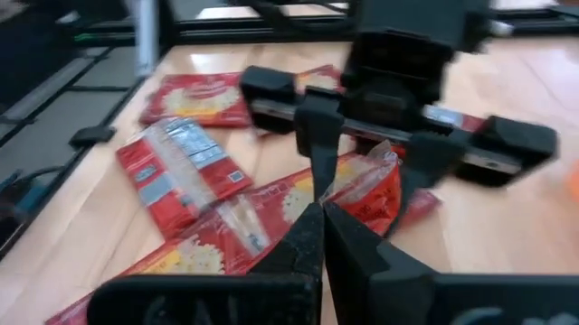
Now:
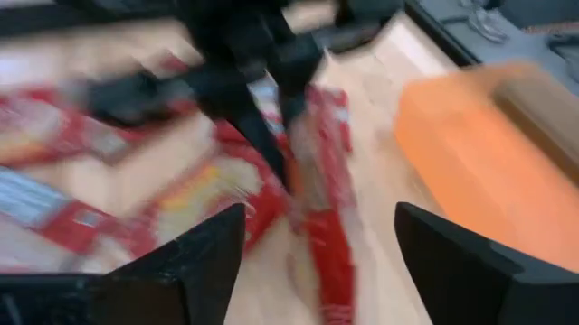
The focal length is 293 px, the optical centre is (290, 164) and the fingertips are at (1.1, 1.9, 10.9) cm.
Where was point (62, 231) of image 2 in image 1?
[215, 178]
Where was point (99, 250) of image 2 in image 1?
[235, 201]
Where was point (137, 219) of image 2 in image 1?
[270, 188]
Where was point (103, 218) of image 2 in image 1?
[244, 179]
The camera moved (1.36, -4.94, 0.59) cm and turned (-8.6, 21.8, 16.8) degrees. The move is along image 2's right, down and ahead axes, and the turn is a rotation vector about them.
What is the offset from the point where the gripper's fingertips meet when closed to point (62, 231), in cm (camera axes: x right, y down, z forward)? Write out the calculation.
Match in image 1: (215, 178)
Lens distortion: small
With the camera's turn undone = (215, 178) rotated by (8.6, -21.8, -16.8) degrees = (80, 176)
Disparity in y = 176 − 231 = -55 px
Pixels from centre = 176 − 164 = 12 px
Depth = (focal length × move down − pixels from centre × move ahead) ÷ disparity = (293 × (-4.94) − 12 × 0.59) ÷ (-55) = (-1447.42 − 7.08) ÷ (-55) = -1454.5 ÷ (-55) = 26.4 cm
Right of the camera ≈ -20.8 cm
Down from the camera ≈ 6.2 cm
Offset = (right, down, depth) − fingertips = (-20.8, 6.2, 26.4) − (1.1, 1.9, 10.9) = (-21.9, 4.3, 15.5) cm
Would the fingertips close on that exact spot? no
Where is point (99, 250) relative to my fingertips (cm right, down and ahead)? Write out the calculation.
Match in image 1: (235, 201)
Lens distortion: small
With the camera's turn undone = (235, 201) rotated by (8.6, -21.8, -16.8) degrees = (116, 193)
Disparity in y = 193 − 250 = -57 px
Pixels from centre = 193 − 164 = 29 px
Depth = (focal length × move down − pixels from centre × move ahead) ÷ disparity = (293 × (-4.94) − 29 × 0.59) ÷ (-57) = (-1447.42 − 17.11) ÷ (-57) = -1464.53 ÷ (-57) = 25.7 cm
Right of the camera ≈ -17.0 cm
Down from the camera ≈ 7.7 cm
Offset = (right, down, depth) − fingertips = (-17.0, 7.7, 25.7) − (1.1, 1.9, 10.9) = (-18.1, 5.8, 14.8) cm
Would the fingertips close on that exact spot? no
